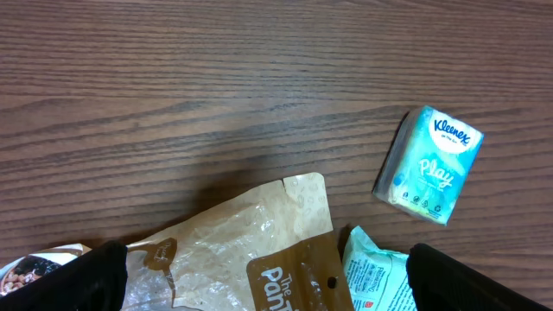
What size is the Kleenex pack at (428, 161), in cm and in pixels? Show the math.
Actual size ≈ 7.5 cm
Edges: (407, 212), (448, 115)
Size in pixels = √((448 - 407)² + (212 - 115)²) = 105 px
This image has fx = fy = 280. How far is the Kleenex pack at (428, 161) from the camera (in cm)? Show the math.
Depth = focal length · actual size / size in pixels = 280 · 7.5 / 105 = 20.0 cm
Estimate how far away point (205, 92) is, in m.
0.213
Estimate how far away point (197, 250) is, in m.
0.171
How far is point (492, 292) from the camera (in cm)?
6.2
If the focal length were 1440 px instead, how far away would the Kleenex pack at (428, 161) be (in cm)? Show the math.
Depth = focal length · actual size / size in pixels = 1440 · 7.5 / 105 = 102.9 cm
